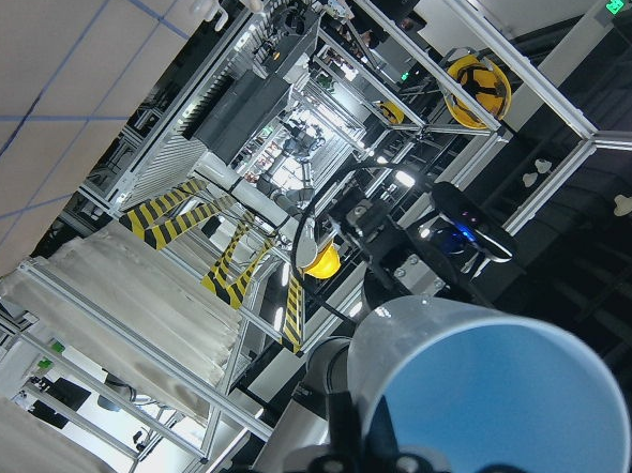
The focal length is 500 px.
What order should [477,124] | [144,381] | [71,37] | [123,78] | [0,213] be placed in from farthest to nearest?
[144,381] > [477,124] > [123,78] > [0,213] > [71,37]

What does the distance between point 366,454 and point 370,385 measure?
2.1 centimetres

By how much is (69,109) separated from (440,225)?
0.750 metres

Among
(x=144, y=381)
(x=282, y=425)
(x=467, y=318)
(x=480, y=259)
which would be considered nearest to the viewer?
(x=467, y=318)

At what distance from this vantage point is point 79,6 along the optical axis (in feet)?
2.209

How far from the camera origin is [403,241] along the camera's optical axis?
35.1 centimetres

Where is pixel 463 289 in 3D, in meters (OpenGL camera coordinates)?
(0.107, -0.038, -0.360)

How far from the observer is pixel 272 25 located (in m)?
1.922

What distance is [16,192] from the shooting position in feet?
3.060

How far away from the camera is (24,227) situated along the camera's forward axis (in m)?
1.110

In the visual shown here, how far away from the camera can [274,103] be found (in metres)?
1.922

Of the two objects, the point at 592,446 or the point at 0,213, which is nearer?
the point at 592,446

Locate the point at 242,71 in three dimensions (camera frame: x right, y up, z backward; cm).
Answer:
(-28.4, 64.1, -193.5)

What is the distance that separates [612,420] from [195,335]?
292.5cm

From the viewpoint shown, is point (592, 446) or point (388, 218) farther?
point (388, 218)

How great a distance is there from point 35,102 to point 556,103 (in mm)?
1111

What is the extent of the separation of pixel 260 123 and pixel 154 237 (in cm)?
62.2

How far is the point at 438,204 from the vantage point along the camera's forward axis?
397mm

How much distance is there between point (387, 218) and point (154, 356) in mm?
1259

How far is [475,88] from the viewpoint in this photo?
1917 millimetres

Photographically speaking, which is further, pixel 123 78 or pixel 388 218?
pixel 123 78

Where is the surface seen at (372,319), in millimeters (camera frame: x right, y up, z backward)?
(24, -35, -209)

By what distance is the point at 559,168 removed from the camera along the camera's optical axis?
1.265 m
